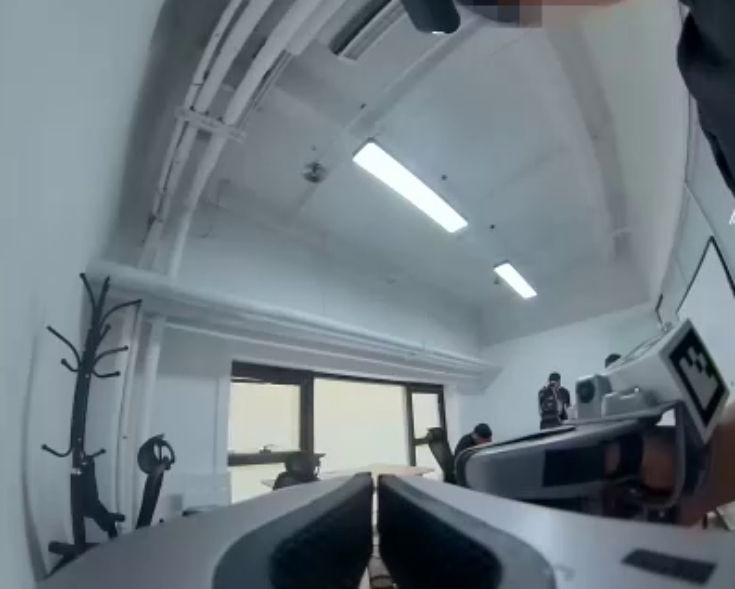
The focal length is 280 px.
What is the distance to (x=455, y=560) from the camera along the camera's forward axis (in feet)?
0.168

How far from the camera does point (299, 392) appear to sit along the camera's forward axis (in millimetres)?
2849

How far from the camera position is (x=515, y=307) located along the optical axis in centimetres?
464.1

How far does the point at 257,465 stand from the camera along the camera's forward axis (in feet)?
7.264

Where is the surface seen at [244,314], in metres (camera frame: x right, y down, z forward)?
(-0.897, 0.133, 1.944)

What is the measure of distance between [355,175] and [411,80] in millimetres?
998

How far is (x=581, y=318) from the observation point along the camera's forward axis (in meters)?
3.790

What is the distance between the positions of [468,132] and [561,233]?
2.100 meters

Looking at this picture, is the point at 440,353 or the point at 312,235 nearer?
the point at 312,235

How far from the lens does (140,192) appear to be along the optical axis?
1.951m

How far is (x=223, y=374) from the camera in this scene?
2.135m

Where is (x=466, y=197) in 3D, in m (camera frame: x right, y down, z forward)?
(1.052, -1.057, 2.897)

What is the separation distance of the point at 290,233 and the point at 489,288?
3.375 metres

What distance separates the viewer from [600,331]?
3.521m

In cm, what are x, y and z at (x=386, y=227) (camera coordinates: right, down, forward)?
(22.3, -77.9, 325.0)

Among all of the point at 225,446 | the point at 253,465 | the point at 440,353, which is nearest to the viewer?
the point at 225,446

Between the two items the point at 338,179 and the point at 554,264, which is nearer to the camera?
the point at 338,179

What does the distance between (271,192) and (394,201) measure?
1235 millimetres

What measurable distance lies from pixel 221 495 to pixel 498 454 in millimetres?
2345

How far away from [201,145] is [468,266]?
352.3 centimetres

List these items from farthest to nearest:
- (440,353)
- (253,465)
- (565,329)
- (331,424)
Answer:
1. (565,329)
2. (440,353)
3. (331,424)
4. (253,465)

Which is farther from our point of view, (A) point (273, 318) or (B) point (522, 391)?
(B) point (522, 391)

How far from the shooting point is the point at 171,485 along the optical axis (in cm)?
145.0
